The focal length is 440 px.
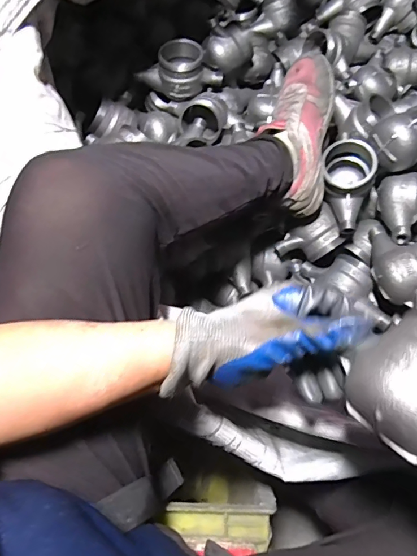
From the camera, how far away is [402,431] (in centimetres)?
26.1

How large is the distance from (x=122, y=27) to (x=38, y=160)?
0.534m

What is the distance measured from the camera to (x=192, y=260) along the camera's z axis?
62.5 centimetres

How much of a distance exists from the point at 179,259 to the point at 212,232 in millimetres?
57

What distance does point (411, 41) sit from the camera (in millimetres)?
918

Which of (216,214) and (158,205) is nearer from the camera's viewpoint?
(158,205)

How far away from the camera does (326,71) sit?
0.617m

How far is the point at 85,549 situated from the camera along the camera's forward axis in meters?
0.223

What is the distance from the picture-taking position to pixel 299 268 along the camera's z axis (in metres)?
0.722

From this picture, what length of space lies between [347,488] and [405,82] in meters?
0.755

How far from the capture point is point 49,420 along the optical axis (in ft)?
0.991

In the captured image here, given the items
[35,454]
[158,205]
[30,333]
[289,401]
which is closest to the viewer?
[30,333]

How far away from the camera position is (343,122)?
2.408 ft

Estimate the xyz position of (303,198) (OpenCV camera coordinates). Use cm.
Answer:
(13.3, -11.2, 61.4)

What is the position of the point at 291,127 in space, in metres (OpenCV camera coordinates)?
(0.110, -0.198, 0.578)

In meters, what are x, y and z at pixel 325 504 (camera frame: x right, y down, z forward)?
(0.157, 0.305, 0.590)

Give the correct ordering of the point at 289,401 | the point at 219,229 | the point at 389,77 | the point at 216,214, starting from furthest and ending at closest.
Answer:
the point at 389,77
the point at 219,229
the point at 216,214
the point at 289,401

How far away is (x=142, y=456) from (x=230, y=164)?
318mm

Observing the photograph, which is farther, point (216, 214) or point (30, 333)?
point (216, 214)

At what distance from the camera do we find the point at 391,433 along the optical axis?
26.7 centimetres

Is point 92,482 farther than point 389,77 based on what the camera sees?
No

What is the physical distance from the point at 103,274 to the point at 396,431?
0.233m

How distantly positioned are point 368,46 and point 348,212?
437 millimetres
